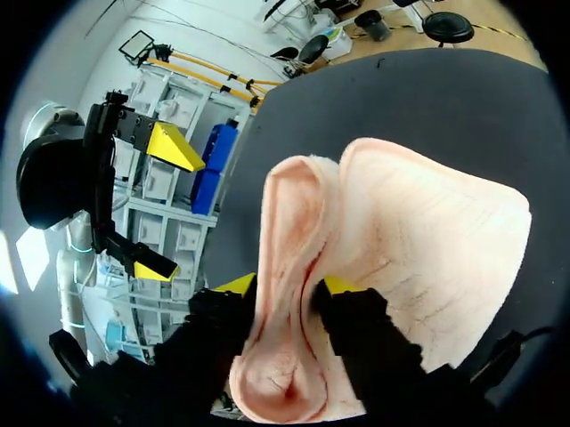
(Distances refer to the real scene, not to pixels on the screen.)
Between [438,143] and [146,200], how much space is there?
5.921ft

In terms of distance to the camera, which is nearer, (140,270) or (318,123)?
(140,270)

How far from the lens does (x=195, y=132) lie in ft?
5.192

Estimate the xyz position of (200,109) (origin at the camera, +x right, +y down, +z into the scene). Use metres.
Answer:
(-0.829, -0.953, 1.427)

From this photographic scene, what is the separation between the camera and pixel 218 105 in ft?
5.256

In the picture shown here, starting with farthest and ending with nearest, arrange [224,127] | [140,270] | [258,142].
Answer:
[224,127]
[258,142]
[140,270]

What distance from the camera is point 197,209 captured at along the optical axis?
1616mm

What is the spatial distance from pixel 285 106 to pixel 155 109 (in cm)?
167.3

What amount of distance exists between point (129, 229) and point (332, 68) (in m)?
2.004

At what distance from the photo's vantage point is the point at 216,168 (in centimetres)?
157.6

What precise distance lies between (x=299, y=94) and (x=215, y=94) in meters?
1.635

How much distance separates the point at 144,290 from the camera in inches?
61.72

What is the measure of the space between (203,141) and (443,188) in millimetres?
1963

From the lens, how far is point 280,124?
38.1 cm

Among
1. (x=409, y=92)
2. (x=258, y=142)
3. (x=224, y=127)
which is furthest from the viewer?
(x=224, y=127)

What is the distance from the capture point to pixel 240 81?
5.071 ft

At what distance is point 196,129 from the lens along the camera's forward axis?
1.575m

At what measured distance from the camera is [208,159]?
152.6 centimetres

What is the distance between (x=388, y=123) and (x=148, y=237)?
1.971 meters

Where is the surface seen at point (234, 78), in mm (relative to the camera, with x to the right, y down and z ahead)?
(-561, -1362, 1510)

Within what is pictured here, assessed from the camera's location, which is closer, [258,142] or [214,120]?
[258,142]

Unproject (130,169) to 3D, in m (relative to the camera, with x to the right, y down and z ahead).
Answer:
(-1.374, -0.365, 1.156)

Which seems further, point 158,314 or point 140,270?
point 158,314
